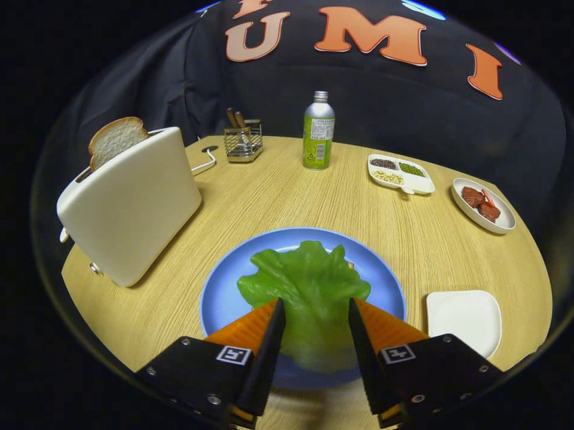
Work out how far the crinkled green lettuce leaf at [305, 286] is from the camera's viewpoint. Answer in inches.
Roughly 6.7in.
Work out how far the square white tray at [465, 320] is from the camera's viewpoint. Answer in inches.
Roughly 4.8in.
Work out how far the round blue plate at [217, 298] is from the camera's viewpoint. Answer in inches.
Roughly 6.7in.
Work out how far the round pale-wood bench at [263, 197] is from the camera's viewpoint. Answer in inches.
Roughly 13.4in.
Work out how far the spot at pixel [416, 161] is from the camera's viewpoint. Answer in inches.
Roughly 19.2in.
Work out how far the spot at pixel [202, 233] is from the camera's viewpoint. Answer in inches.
Roughly 10.7in.
